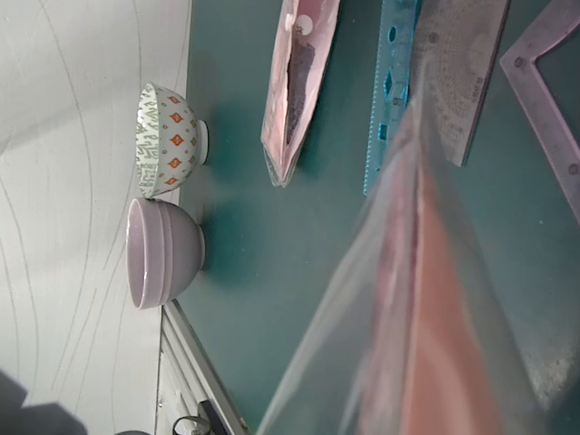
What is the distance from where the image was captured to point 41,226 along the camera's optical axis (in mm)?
643

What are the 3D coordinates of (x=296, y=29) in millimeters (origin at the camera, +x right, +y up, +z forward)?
(7, 119, 309)

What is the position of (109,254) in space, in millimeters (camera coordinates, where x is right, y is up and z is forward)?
(-225, -42, 686)

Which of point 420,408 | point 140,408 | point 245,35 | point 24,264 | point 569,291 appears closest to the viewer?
point 420,408

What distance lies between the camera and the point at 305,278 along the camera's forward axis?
35.4cm

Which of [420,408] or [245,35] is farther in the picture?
[245,35]

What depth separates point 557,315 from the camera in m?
0.166

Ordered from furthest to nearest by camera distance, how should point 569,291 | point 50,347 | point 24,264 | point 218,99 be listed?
point 50,347
point 24,264
point 218,99
point 569,291

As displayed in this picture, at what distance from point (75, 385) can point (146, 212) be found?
0.320 meters

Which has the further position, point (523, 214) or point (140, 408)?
point (140, 408)

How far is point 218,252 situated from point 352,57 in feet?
0.964

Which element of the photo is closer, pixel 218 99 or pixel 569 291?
pixel 569 291

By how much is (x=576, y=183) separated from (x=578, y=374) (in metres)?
0.069

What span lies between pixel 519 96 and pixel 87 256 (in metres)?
0.615

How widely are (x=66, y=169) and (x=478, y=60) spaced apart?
1.824 ft

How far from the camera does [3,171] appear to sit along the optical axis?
60.8cm

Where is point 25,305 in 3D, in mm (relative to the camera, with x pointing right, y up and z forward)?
(-312, -97, 671)

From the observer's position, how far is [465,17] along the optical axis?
0.203 metres

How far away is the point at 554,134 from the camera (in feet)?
0.535

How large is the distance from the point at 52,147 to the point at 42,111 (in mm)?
40

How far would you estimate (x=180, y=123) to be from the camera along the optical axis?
517mm

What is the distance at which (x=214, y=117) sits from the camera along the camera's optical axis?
53.2 centimetres

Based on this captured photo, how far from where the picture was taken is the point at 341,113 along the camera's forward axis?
0.304 metres
